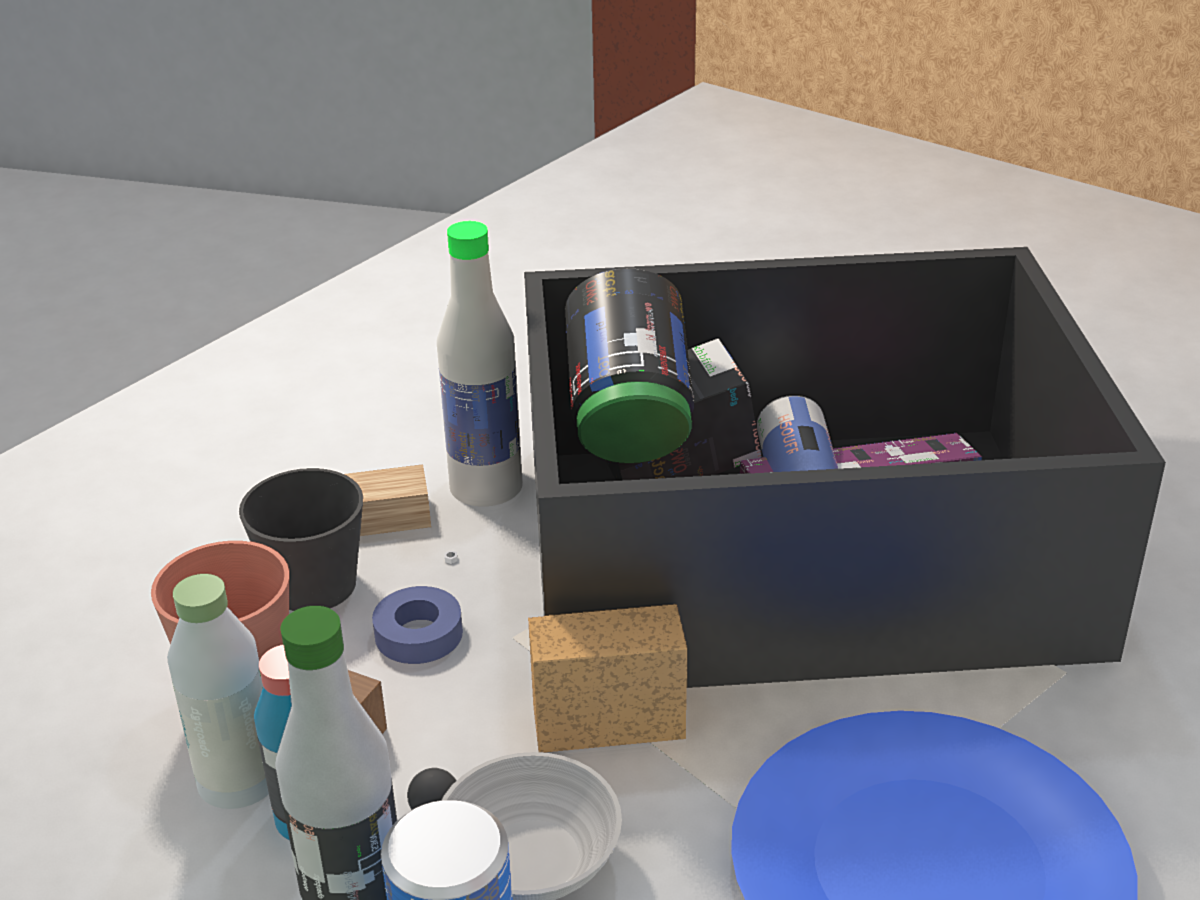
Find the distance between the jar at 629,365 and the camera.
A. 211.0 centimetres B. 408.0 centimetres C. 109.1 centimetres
C. 109.1 centimetres
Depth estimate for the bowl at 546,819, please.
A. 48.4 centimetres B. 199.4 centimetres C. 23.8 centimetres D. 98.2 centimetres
D. 98.2 centimetres
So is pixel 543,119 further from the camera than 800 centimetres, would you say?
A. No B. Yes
A. No
